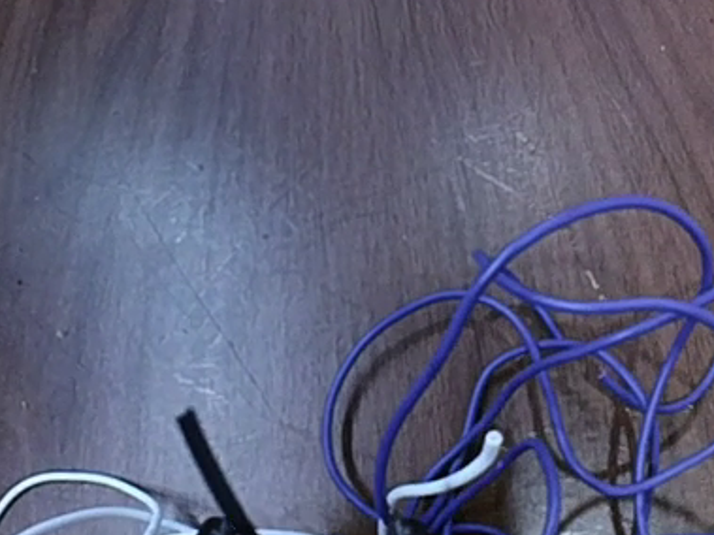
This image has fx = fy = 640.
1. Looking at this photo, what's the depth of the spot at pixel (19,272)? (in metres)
0.16 meters.
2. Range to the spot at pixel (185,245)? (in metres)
0.15 meters.
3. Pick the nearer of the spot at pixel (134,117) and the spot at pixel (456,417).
The spot at pixel (456,417).
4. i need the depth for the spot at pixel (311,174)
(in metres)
0.15 meters.
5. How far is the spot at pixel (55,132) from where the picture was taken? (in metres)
0.17 meters.
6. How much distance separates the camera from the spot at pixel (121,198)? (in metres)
0.16 meters.
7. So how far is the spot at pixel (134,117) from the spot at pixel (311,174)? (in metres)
0.06 meters.
